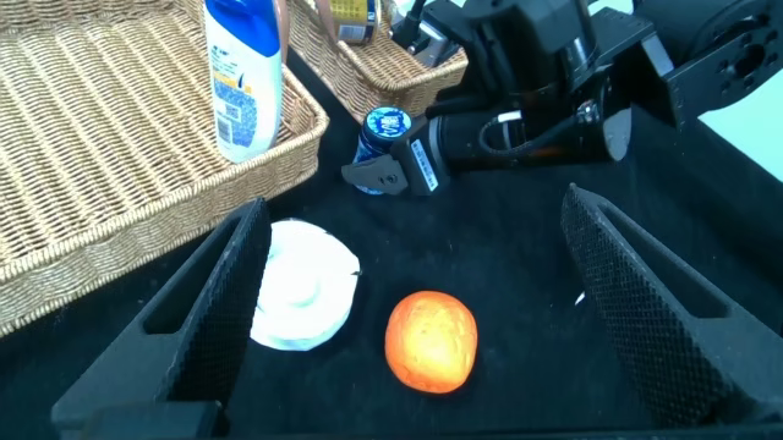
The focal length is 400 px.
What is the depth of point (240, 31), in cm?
27.1
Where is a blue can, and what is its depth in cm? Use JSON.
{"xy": [387, 121], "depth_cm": 36.0}
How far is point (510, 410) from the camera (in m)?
0.33
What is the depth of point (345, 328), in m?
0.33
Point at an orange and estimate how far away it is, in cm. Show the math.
Location: (431, 330)
Opposite edges: (423, 389), (439, 292)
Apparent size = √((439 - 423)² + (389 - 292)²) = 98 px
Physical size ≈ 7.2 cm
Depth = focal length × physical size / apparent size = 400 × 7.2 / 98 = 29.4 cm
